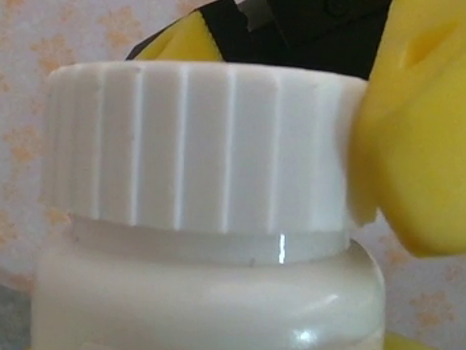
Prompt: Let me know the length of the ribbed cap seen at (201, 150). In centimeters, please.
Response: 3.1 centimeters

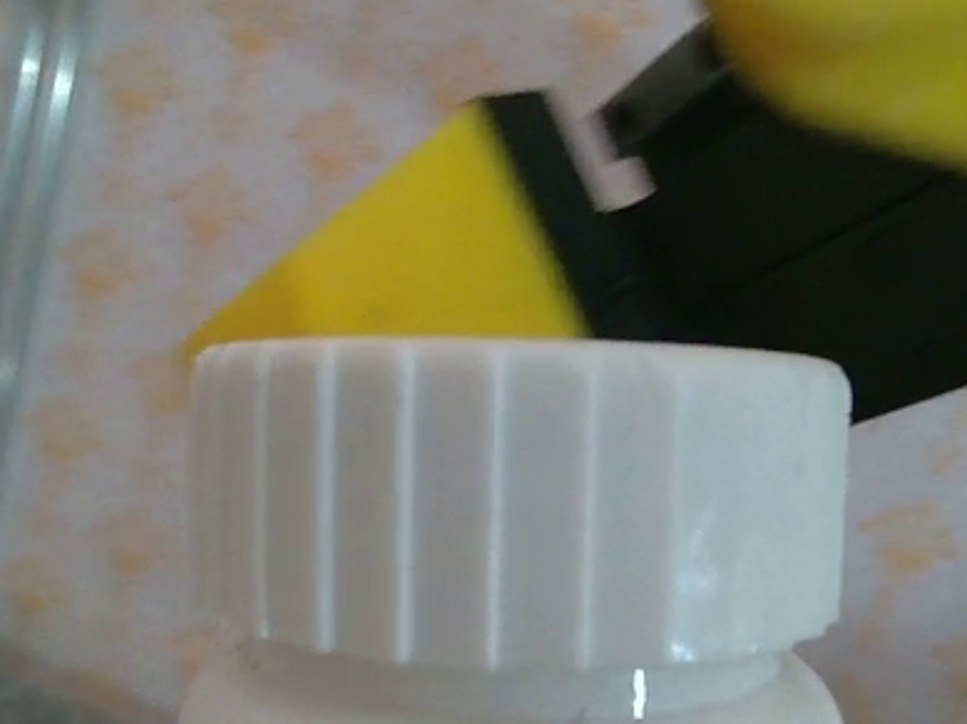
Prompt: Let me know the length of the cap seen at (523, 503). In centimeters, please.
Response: 3.7 centimeters

